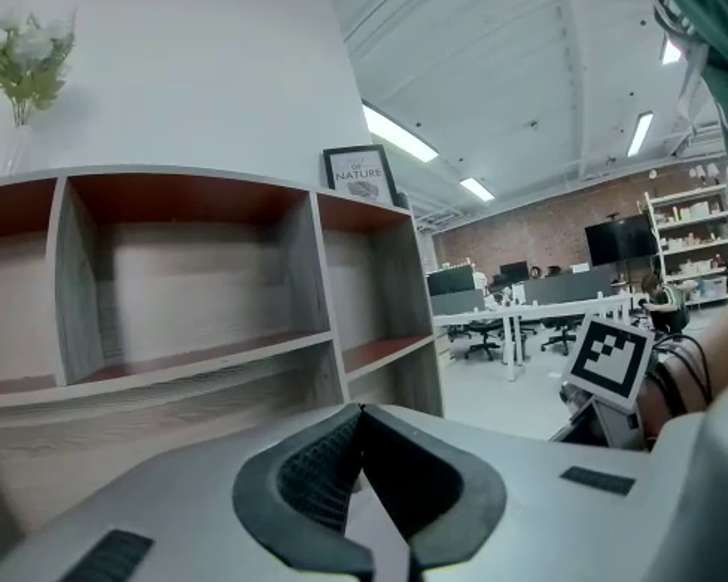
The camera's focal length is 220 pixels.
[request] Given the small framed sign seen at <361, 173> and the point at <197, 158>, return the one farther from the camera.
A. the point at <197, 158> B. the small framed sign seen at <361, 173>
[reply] B
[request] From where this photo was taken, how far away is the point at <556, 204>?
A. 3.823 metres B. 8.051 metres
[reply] A
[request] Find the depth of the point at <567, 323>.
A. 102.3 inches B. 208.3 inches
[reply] A
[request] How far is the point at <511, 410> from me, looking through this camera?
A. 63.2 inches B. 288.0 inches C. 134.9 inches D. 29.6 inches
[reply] A
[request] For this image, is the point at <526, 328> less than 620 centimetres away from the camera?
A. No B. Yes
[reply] B
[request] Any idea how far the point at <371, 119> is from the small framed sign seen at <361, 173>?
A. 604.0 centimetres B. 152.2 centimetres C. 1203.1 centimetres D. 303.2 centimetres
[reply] B
